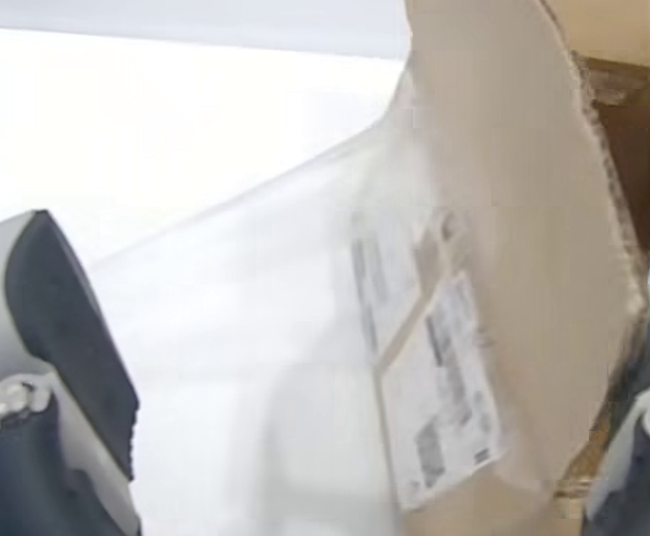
How far apart are the spot at <102, 226> and the spot at <398, 298> in real space, point to point? Round it. Answer in a sentence. A string stretched from the spot at <102, 226> to the spot at <398, 298> would measure 0.21 metres.
camera to the spot at <102, 226> longer than camera to the spot at <295, 486>? Answer yes or no. Yes.
Give me the range from the camera to the spot at <398, 298>. Round it. Answer in a sentence. Relative to the camera, the spot at <398, 298> sits at a depth of 0.32 metres.
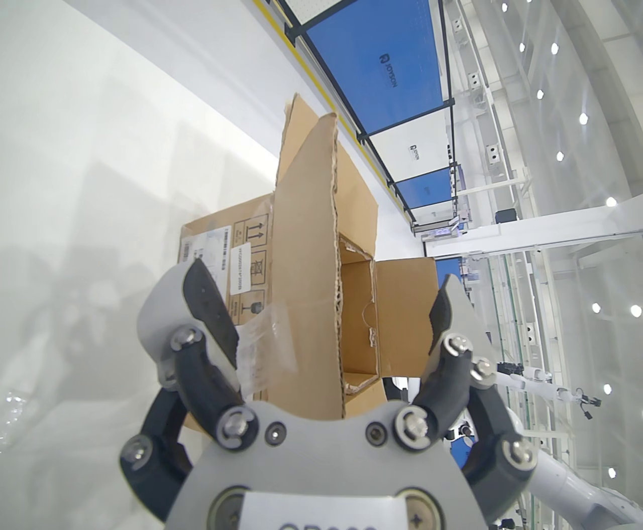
How far apart are the spot at <557, 315> and the spot at <411, 285> in real space, point to point? Round it. Answer in a sentence. A string stretched from the spot at <557, 315> to the spot at <411, 285> would measure 8.28 metres.
camera to the spot at <557, 315> longer than camera to the spot at <298, 84>? Answer yes or no. Yes.
Give me the range from the camera to the spot at <184, 8>. Round it. Answer in a sentence. Relative to the camera, the spot at <184, 8> sits at a depth of 1.05 metres.
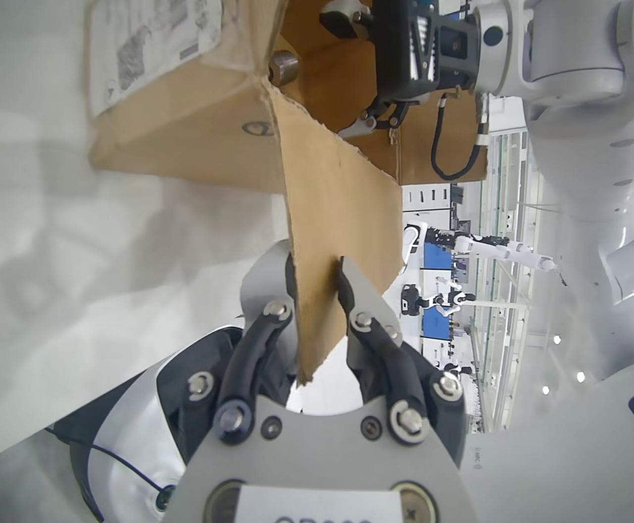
How far apart are the spot at <503, 254> and the spot at <70, 111> in real space, point to point? Round it. Answer in a sentence. A string stretched from the spot at <503, 254> to the spot at <70, 111> would measure 2.29 metres.
camera to the spot at <396, 167> longer than camera to the spot at <234, 289>? Answer yes or no. Yes.
Give me the range from the camera to the spot at <199, 134>. Round it. Answer in a sentence. Relative to the camera, the spot at <199, 134> sits at a depth of 0.13 metres.
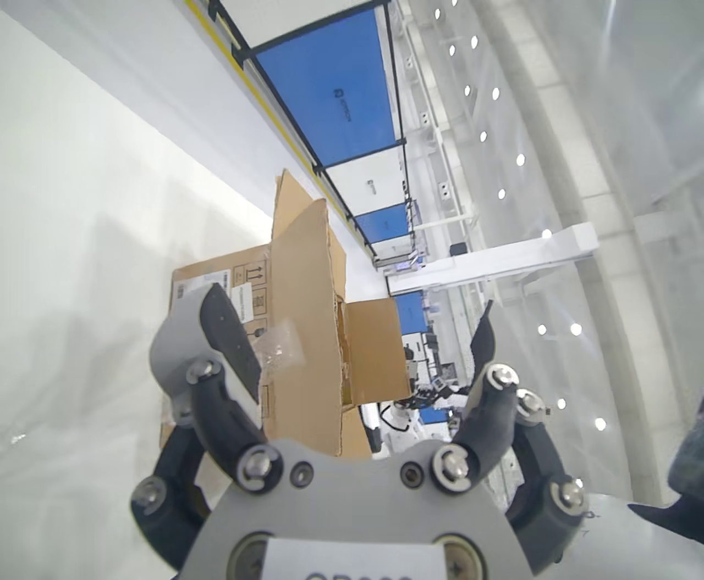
How far apart are the spot at <110, 525> and the spot at <389, 279> in real space, point to point? Round it. Answer in a sentence. A string stretched from the spot at <110, 525> to the spot at <389, 279> would measure 7.55 metres.
camera to the spot at <110, 525> longer than camera to the spot at <332, 430>? Answer yes or no. Yes.
Give me the range from the camera to the spot at <389, 279>. Round it. Answer in a sentence. Relative to the camera, the spot at <389, 279> sits at a depth of 7.68 metres.
